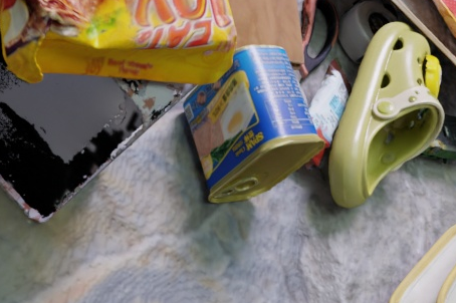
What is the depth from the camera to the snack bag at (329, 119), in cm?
77.9
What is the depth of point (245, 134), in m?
0.659
